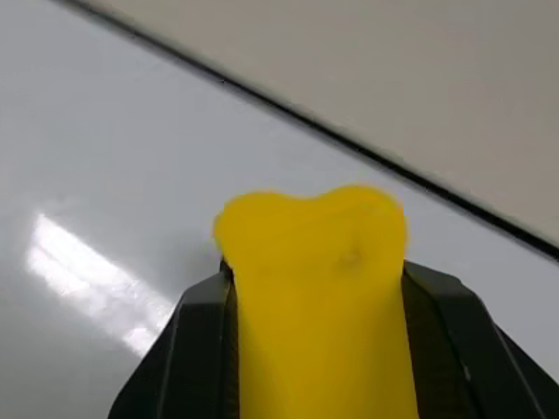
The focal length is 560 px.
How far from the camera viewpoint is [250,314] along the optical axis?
0.09m

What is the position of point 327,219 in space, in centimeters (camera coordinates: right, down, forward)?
(0.9, 0.2, 10.3)

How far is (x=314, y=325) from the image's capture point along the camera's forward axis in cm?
9.4

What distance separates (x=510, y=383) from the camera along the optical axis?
0.07m

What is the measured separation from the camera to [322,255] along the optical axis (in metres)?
0.10

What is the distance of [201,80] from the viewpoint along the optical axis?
14.1cm

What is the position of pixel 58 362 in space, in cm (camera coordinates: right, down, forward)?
(-4.6, 3.2, 11.1)

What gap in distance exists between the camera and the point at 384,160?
0.13 meters

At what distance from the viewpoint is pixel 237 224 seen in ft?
0.33

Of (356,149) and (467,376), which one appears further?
(356,149)

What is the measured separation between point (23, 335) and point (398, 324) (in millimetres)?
77

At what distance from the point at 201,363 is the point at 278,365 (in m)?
0.02

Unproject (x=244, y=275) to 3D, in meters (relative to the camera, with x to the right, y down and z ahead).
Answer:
(-0.006, 0.012, 0.097)

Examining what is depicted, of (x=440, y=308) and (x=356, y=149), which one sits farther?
(x=356, y=149)

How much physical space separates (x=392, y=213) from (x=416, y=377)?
0.108 feet

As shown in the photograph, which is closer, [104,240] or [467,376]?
[467,376]

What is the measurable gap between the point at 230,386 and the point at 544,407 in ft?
0.13

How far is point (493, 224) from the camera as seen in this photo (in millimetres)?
121

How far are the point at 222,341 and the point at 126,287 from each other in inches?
1.99

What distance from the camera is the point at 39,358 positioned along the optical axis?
0.366 ft

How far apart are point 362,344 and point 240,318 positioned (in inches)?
0.82
